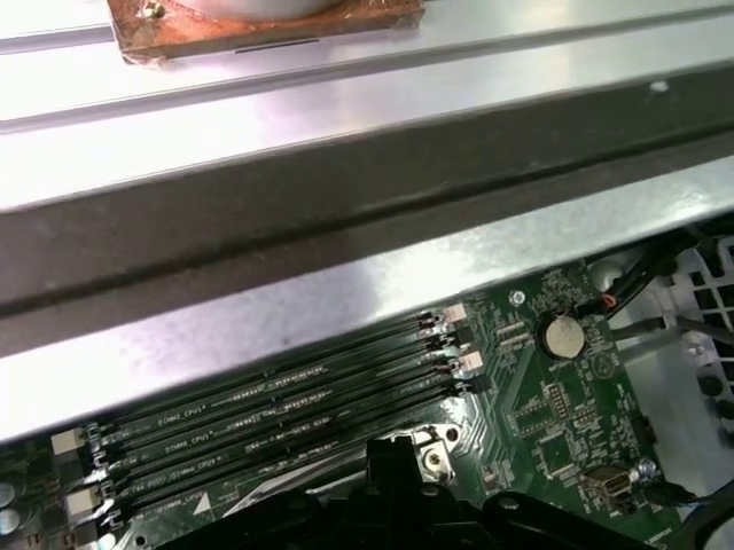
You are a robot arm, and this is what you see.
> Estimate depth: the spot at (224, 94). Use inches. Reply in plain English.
The camera is separated from the spot at (224, 94) by 8.8 inches.
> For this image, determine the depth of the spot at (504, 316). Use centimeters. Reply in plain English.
The estimated depth of the spot at (504, 316) from the camera is 21.1 centimeters.
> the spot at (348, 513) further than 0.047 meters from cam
Yep.
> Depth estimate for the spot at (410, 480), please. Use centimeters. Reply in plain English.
The spot at (410, 480) is at a depth of 12.0 centimeters.
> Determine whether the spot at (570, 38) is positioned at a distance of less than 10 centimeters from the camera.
Nope.
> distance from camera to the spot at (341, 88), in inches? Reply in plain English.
The estimated depth of the spot at (341, 88) from the camera is 9.3 inches.
